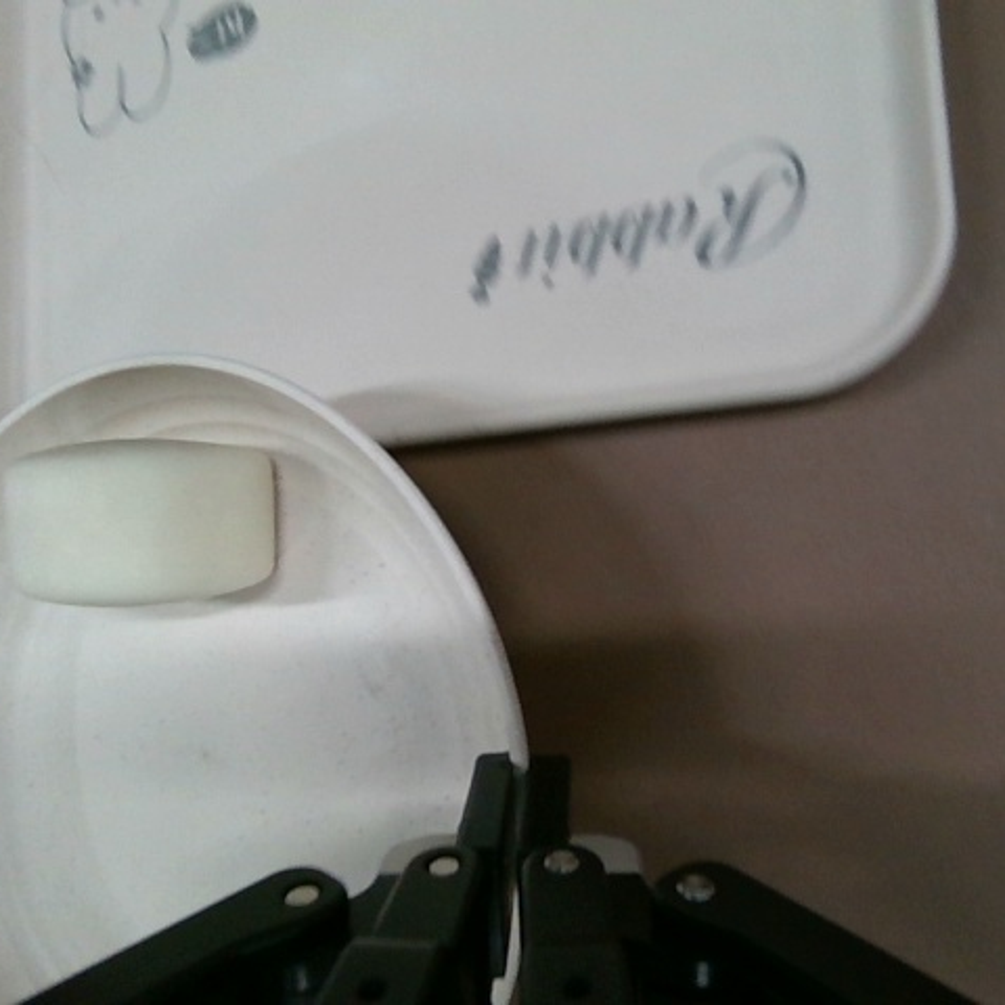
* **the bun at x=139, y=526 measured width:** 37 mm
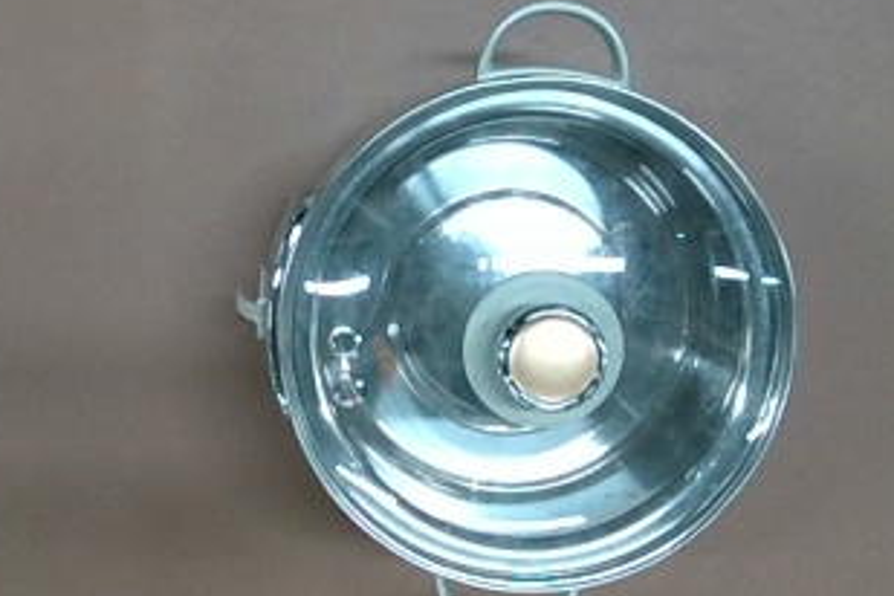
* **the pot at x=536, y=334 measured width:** 252 mm
